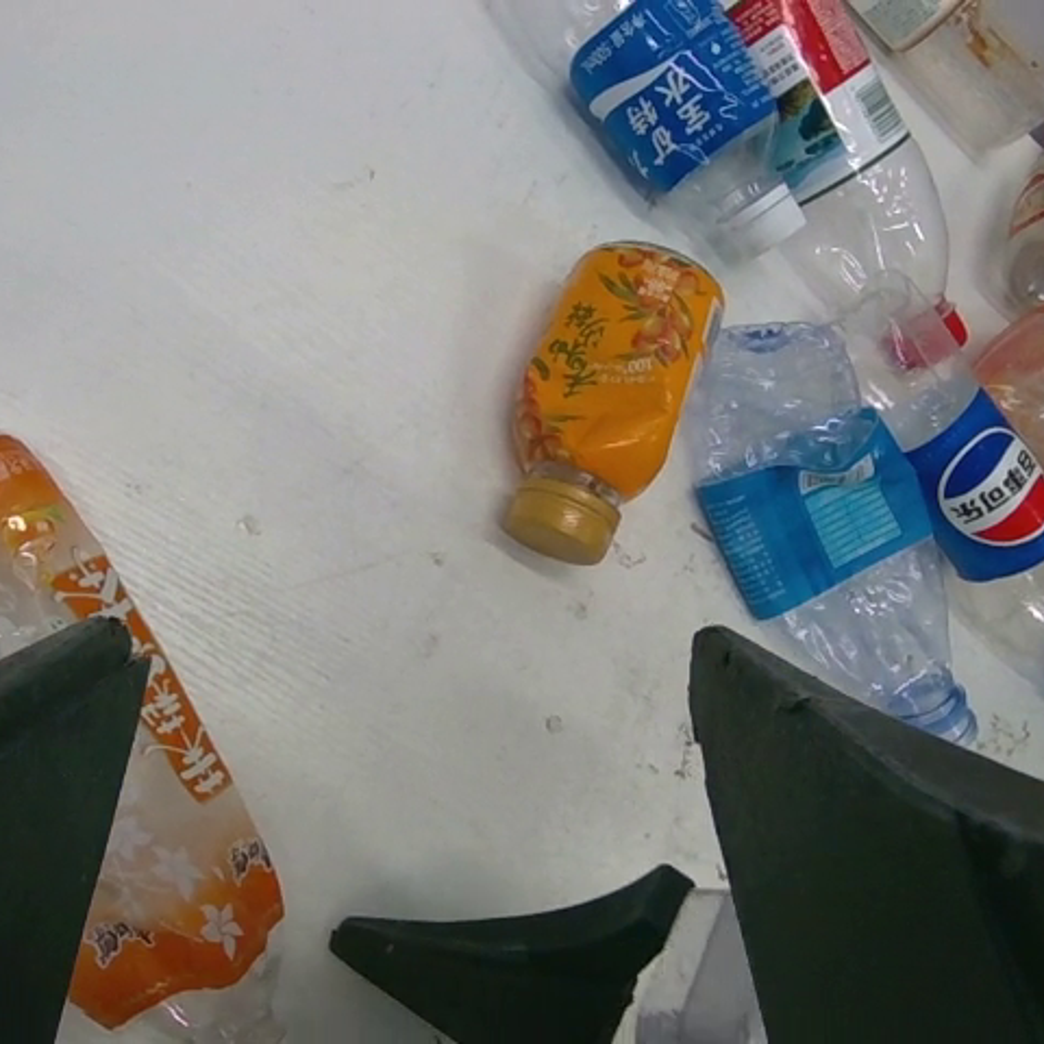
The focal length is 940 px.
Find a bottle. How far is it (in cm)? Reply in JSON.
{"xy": [808, 490], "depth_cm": 39.8}
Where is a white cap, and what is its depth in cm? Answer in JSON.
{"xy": [755, 229], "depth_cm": 40.5}
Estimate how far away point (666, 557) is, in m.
0.395
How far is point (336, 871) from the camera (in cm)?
31.9
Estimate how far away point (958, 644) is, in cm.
45.0
